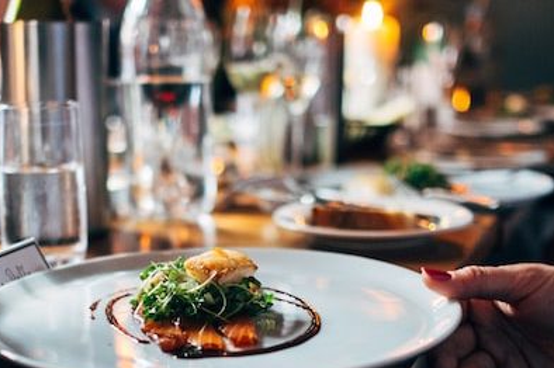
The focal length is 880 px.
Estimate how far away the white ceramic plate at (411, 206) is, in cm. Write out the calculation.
Endpoints: (273, 223), (473, 217)
True size ≈ 29.0 cm
Apparent size = √((473 − 273)² + (223 − 217)²) = 200 px
Depth = focal length × true size ÷ apparent size = 880 × 29.0 ÷ 200 = 127.6 cm
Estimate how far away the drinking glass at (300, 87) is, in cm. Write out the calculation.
Endpoints: (300, 2), (276, 172)
True size ≈ 39.6 cm
Apparent size = √((300 − 276)² + (172 − 2)²) = 172 px
Depth = focal length × true size ÷ apparent size = 880 × 39.6 ÷ 172 = 202.6 cm
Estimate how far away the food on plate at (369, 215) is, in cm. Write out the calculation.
Endpoints: (310, 212), (430, 224)
True size ≈ 17.4 cm
Apparent size = √((430 − 310)² + (224 − 212)²) = 121 px
Depth = focal length × true size ÷ apparent size = 880 × 17.4 ÷ 121 = 126.5 cm
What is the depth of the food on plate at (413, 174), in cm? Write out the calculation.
Endpoints: (384, 169), (448, 180)
True size ≈ 12.1 cm
Apparent size = √((448 − 384)² + (180 − 169)²) = 65 px
Depth = focal length × true size ÷ apparent size = 880 × 12.1 ÷ 65 = 163.8 cm
